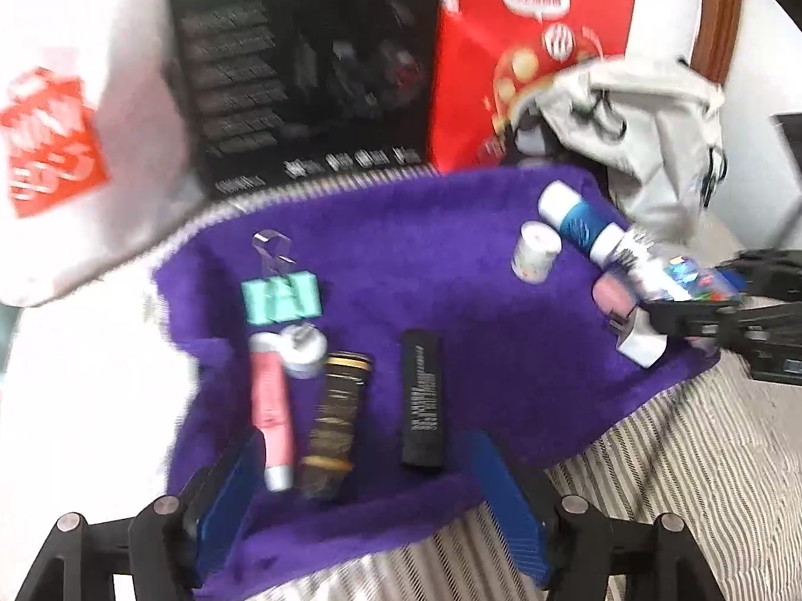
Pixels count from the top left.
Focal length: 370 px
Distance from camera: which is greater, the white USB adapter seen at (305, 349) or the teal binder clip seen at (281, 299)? The teal binder clip
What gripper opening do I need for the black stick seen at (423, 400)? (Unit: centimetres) 2.0 cm
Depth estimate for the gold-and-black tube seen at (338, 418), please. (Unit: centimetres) 17.7 cm
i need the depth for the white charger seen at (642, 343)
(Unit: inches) 7.3 in
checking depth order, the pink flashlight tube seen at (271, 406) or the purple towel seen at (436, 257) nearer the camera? The pink flashlight tube
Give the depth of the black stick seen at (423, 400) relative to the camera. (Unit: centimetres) 18.0 cm
